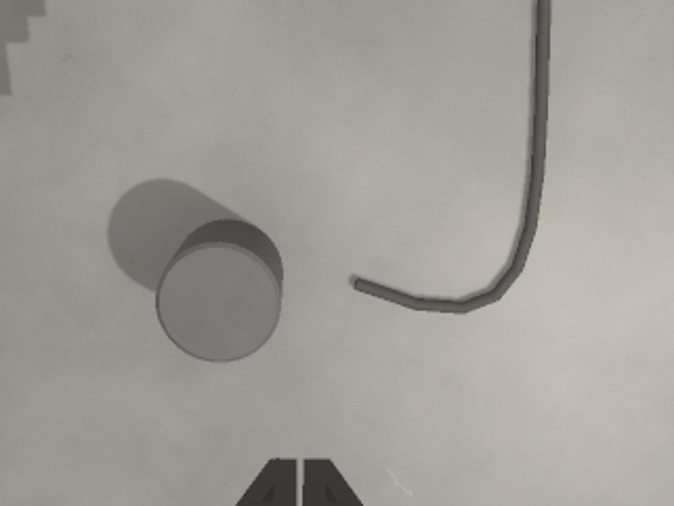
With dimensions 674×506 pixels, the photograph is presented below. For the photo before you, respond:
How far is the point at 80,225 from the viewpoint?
0.818ft

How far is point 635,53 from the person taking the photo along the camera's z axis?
9.72 inches

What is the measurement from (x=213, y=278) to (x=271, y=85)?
0.221ft

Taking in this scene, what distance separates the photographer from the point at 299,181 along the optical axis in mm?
250

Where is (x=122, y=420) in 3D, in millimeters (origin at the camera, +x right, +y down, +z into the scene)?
(-76, 60, 266)

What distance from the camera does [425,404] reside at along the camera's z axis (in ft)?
0.886

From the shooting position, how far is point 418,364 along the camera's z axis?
267mm

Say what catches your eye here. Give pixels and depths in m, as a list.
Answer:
- cylinder (221, 292): 0.217 m

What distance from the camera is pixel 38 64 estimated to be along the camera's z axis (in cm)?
23.7

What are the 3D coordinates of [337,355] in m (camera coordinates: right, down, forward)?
(0.000, 0.036, 0.264)

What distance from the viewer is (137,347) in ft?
0.852

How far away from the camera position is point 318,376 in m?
0.266

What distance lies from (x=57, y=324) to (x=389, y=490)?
0.436 ft
